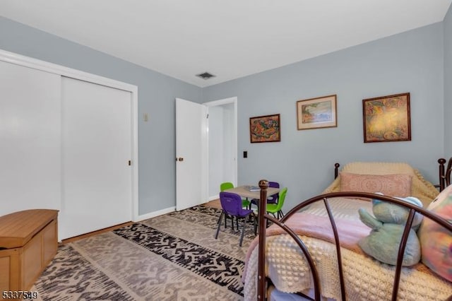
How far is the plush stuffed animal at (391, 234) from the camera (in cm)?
87.1
